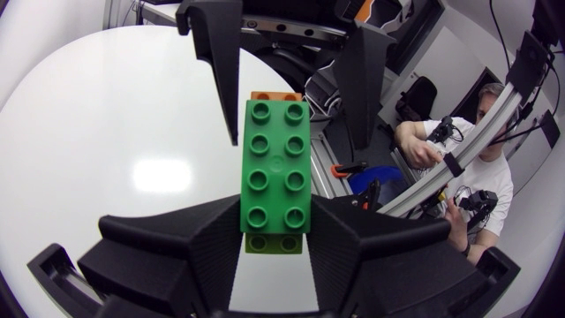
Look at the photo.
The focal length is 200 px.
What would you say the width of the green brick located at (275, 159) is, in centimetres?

3.1 centimetres

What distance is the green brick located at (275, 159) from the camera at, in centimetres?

9.2 centimetres

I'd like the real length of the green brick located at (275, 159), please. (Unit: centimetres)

6.4 centimetres

